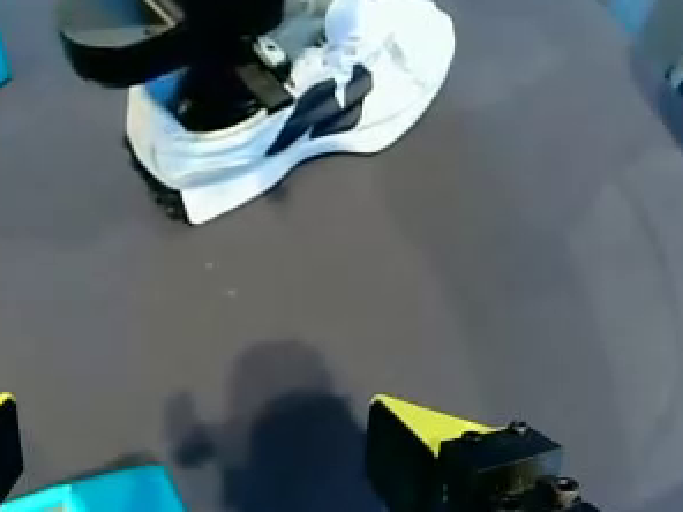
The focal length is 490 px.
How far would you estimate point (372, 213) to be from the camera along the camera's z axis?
0.377m

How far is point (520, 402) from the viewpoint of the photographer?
0.340 metres

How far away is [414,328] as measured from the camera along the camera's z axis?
35.2 centimetres

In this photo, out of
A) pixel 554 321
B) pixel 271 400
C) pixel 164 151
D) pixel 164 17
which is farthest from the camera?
pixel 554 321

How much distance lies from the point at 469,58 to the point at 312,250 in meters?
0.248

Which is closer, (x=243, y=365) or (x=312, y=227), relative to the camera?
(x=243, y=365)

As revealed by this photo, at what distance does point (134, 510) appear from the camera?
8.71 inches

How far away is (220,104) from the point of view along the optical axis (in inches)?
11.31

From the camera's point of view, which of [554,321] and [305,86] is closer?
[305,86]

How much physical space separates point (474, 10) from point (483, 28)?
0.089 ft

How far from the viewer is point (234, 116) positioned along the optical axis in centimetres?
29.7

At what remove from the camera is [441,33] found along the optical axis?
37.8 centimetres

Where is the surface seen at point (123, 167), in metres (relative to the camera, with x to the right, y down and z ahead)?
(-0.181, -0.075, 0.374)

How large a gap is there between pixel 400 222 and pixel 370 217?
0.078ft

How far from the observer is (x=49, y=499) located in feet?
0.552

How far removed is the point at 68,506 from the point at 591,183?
1.481ft

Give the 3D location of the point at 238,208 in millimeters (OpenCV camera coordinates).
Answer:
(-79, -36, 370)

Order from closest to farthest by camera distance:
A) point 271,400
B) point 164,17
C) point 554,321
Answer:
point 164,17 → point 271,400 → point 554,321

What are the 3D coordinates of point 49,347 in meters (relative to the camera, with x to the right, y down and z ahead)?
(-0.218, 0.075, 0.320)

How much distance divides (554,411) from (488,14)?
0.381 meters

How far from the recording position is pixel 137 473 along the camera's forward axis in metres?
0.265

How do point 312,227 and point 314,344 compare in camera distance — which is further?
point 312,227

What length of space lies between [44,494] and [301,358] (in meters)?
0.198
